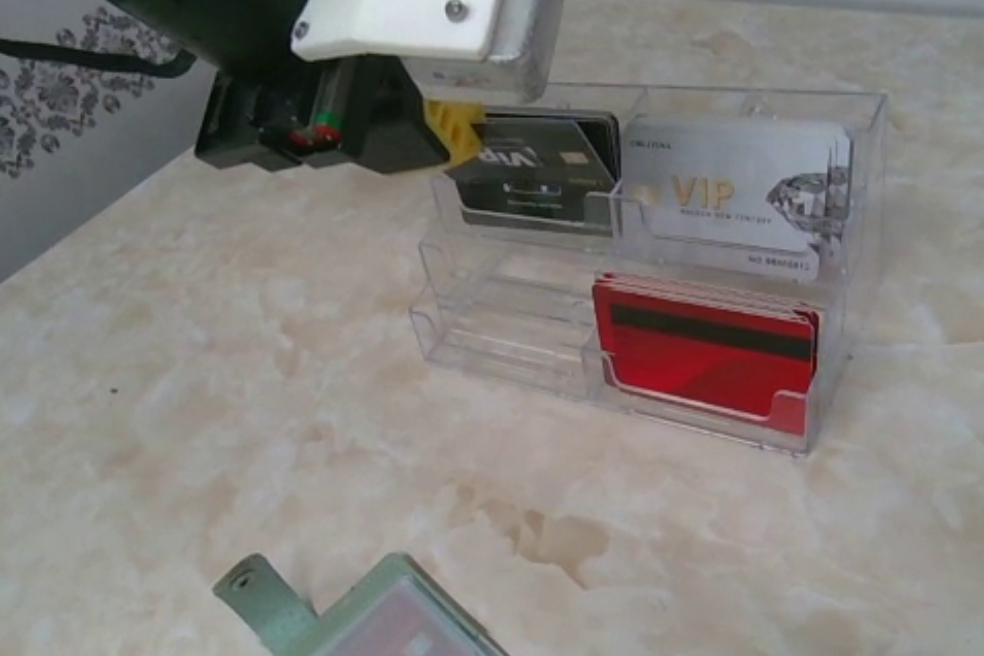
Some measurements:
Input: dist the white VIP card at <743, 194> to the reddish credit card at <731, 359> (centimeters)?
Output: The Euclidean distance from the white VIP card at <743, 194> to the reddish credit card at <731, 359> measures 6.5 cm.
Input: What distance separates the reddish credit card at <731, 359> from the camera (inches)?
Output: Seen from the camera, the reddish credit card at <731, 359> lies at a depth of 12.6 in.
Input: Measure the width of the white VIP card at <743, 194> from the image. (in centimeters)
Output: To grasp the white VIP card at <743, 194>, the gripper must open about 5.9 cm.
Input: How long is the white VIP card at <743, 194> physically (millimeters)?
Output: The maximum extent of the white VIP card at <743, 194> is roughly 91 mm.
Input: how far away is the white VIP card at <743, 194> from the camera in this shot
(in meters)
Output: The distance between the lens and the white VIP card at <743, 194> is 0.318 m.
